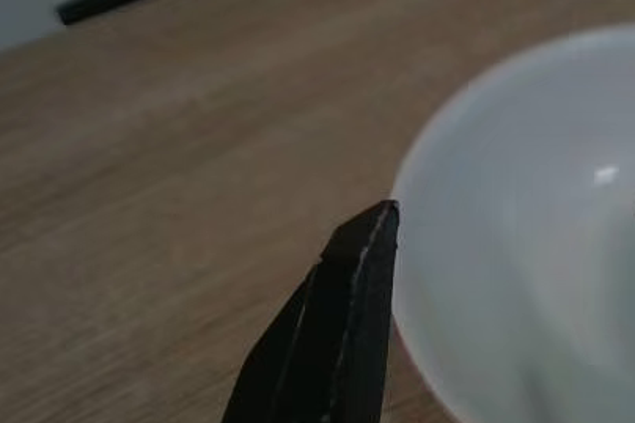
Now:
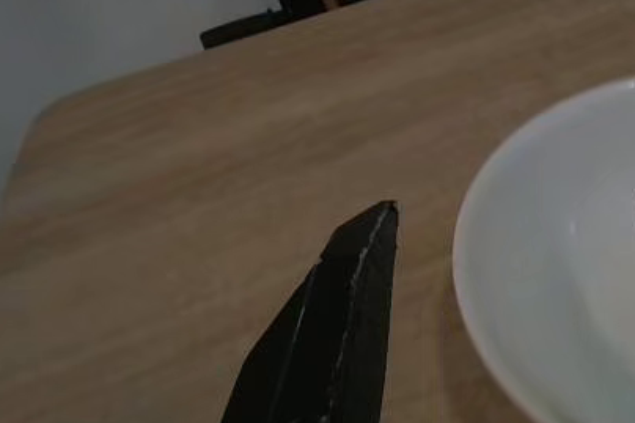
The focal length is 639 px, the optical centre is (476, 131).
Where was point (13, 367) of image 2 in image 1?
out of view
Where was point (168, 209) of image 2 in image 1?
[29, 230]
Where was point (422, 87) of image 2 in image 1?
[323, 59]
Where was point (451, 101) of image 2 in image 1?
[358, 73]
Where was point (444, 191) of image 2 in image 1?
[361, 178]
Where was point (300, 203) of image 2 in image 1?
[194, 207]
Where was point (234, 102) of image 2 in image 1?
[101, 92]
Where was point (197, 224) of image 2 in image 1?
[67, 244]
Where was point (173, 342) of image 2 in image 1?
[49, 396]
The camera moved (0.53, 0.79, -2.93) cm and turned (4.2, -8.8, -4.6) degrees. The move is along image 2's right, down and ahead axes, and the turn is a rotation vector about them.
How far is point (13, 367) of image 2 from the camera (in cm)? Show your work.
In image 1: out of view, so can't triangulate
Depth by eye ≈ 23.5 cm
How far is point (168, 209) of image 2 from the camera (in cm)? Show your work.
In image 1: (29, 230)
Lens distortion: too large to triangulate
Depth by eye ≈ 29.1 cm
